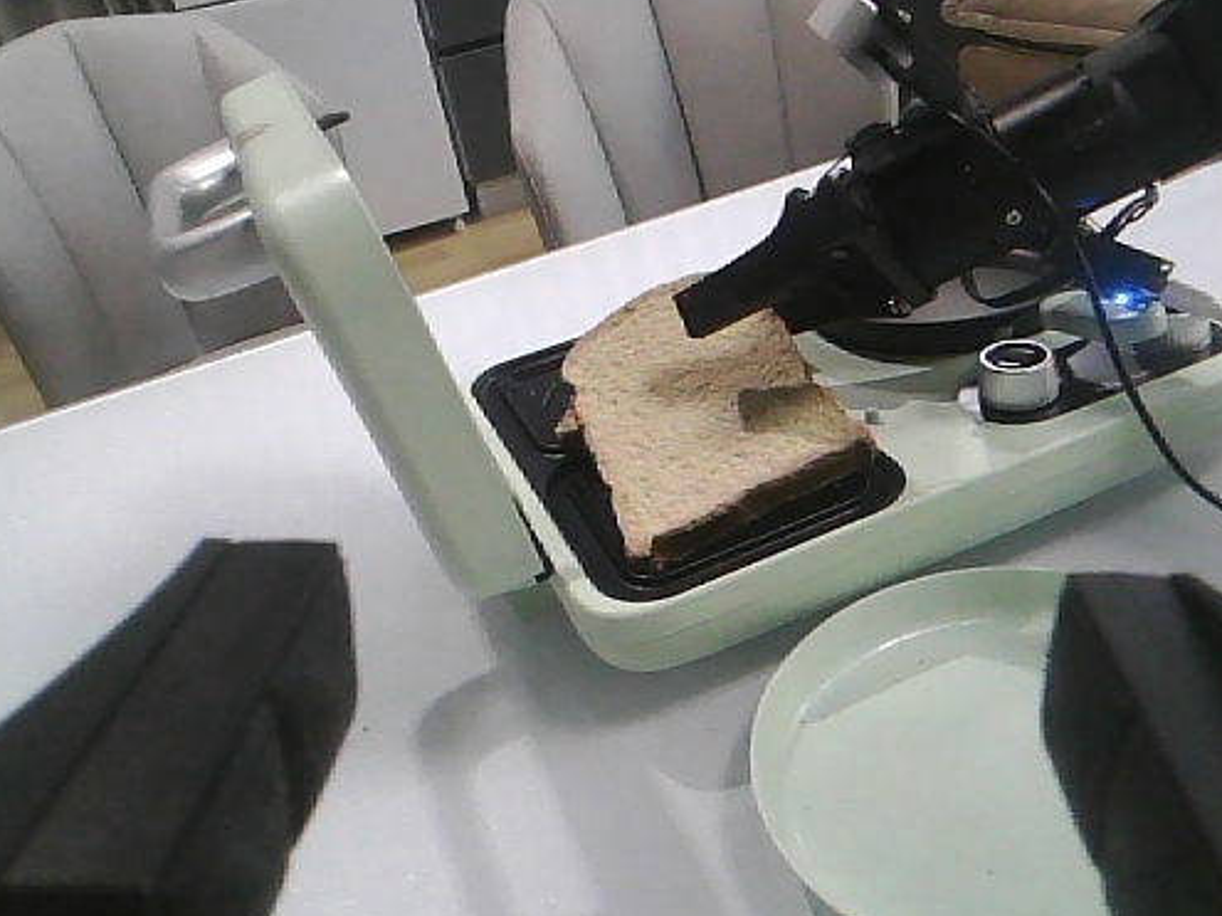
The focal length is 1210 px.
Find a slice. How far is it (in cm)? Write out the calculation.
Pixel: (707, 433)
Opposite edges: (597, 462), (800, 356)
Size in pixels = √((800 − 597)² + (462 − 356)²) = 229 px
Physical size ≈ 10.1 cm
Depth = focal length × physical size ÷ size in pixels = 1210 × 10.1 ÷ 229 = 53.4 cm
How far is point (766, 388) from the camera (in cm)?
52.1
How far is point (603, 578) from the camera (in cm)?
47.0
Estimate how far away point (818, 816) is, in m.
0.42
